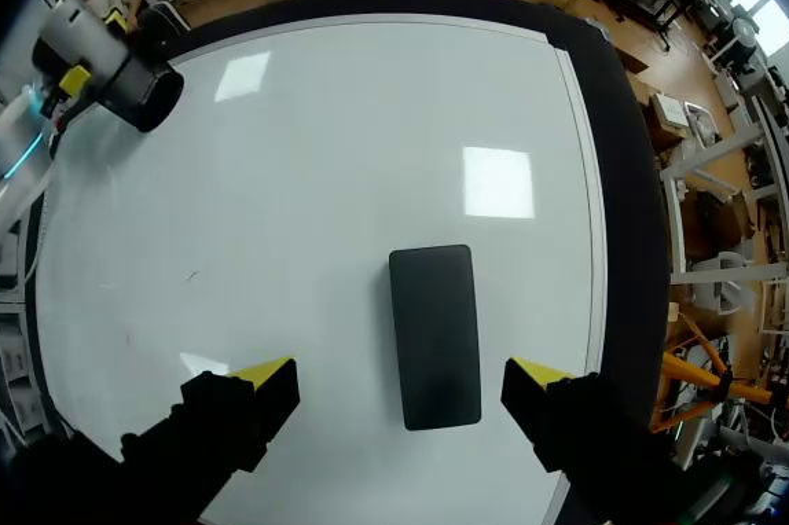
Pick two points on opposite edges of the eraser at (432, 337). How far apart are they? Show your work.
True span ≈ 4.5 cm
Edges: (394, 341), (476, 333)
Apparent span = √((476 - 394)² + (341 - 333)²) = 82 px
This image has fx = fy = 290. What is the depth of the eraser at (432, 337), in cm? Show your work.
Distance = focal length · true span / apparent span = 290 · 4.5 / 82 = 15.9 cm
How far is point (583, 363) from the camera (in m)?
0.19
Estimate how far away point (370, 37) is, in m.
0.21
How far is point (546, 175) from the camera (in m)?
0.20
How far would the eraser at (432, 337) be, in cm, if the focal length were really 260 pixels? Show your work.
Distance = focal length · true span / apparent span = 260 · 4.5 / 82 = 14.3 cm
